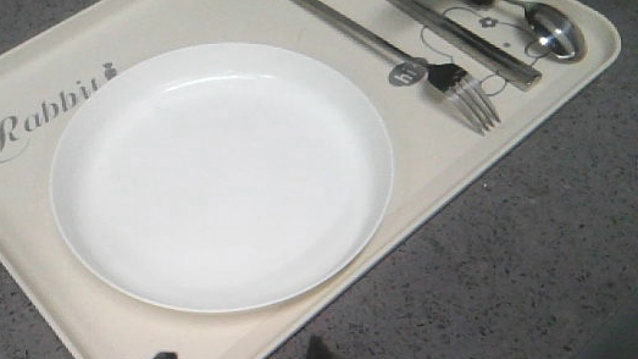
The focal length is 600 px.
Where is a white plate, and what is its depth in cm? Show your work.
Position in the image: (221, 177)
Edges: (51, 178), (392, 178)
Span in the image = 392 - 51 = 341 px
Actual span ≈ 18.2 cm
Distance = focal length × actual span / span in the image = 600 × 18.2 / 341 = 32.0 cm
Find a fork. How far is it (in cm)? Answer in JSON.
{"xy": [460, 88], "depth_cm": 34.8}
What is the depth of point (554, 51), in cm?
38.0
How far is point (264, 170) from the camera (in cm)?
34.1
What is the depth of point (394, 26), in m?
0.401
